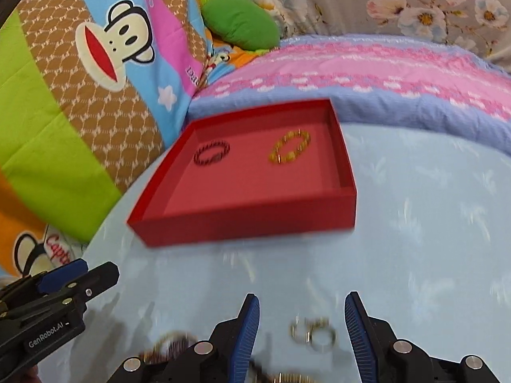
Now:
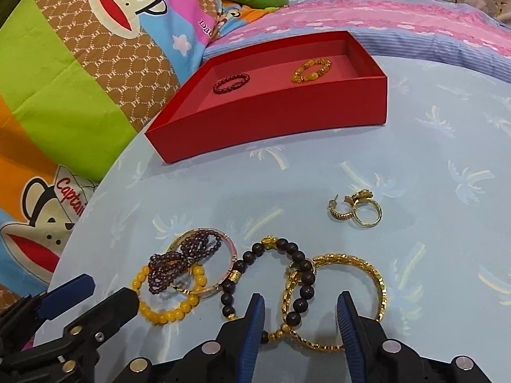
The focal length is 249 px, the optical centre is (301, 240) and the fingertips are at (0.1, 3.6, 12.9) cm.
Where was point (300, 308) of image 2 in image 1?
out of view
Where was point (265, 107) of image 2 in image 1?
[235, 217]
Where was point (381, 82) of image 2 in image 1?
[350, 198]
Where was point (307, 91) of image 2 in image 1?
[275, 206]
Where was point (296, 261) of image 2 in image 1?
[260, 379]
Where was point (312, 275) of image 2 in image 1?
out of view
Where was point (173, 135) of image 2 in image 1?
[152, 227]
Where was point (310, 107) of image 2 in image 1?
[279, 219]
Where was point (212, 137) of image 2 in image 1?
[189, 233]
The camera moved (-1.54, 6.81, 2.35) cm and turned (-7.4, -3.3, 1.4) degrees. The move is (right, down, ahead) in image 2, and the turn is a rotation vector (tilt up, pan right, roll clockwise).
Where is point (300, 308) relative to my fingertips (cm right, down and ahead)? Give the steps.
Same point in image 1: out of view, so can't triangulate
Depth ≈ 13.3 cm
Right of the camera ≈ 0.0 cm
Down from the camera ≈ 3.8 cm
Offset = (right, down, depth) − fingertips = (0.0, 3.8, 13.3) − (0.1, 3.6, 12.9) = (-0.1, 0.2, 0.4) cm
If I closed now, would that point be between the fingertips? yes
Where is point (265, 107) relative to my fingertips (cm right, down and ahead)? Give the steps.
Same point in image 1: (235, 217)
Lens distortion: too large to triangulate
Depth ≈ 19.1 cm
Right of the camera ≈ -3.1 cm
Down from the camera ≈ -11.5 cm
Offset = (right, down, depth) − fingertips = (-3.1, -11.5, 19.1) − (0.1, 3.6, 12.9) = (-3.2, -15.1, 6.2) cm
If I closed now, would that point be between the fingertips? no
